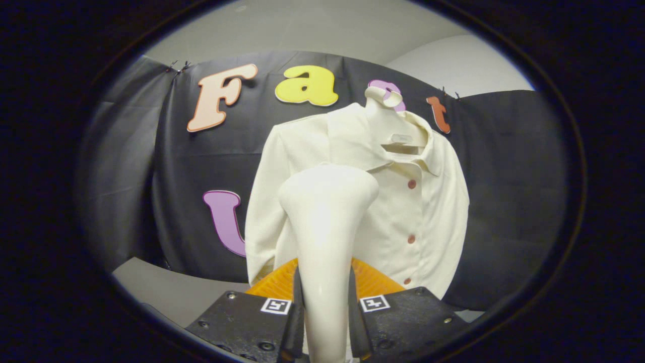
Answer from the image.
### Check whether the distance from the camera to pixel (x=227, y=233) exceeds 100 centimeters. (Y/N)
N

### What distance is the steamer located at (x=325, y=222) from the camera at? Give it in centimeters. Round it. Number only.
12

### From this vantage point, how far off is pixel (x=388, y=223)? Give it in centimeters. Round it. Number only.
20

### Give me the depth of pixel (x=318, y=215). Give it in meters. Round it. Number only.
0.12

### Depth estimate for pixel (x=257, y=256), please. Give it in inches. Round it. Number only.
6

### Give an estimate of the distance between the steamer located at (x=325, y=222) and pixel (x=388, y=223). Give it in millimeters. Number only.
121

